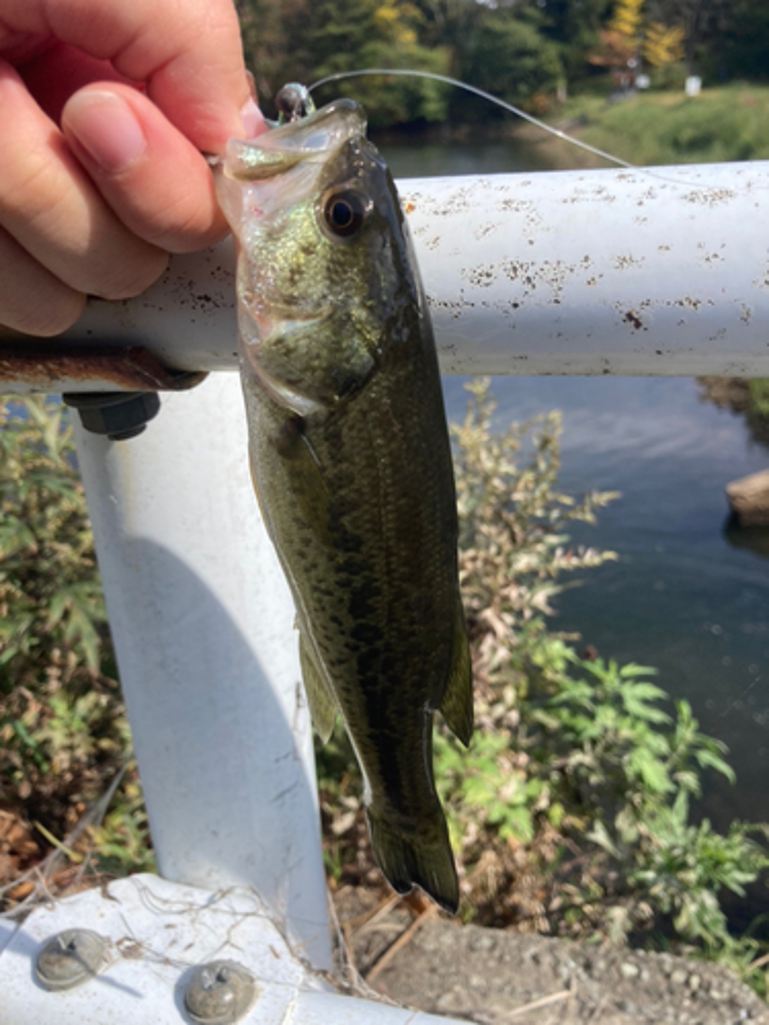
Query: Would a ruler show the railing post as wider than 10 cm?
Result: No.
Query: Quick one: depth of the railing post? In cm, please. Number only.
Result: 38.4
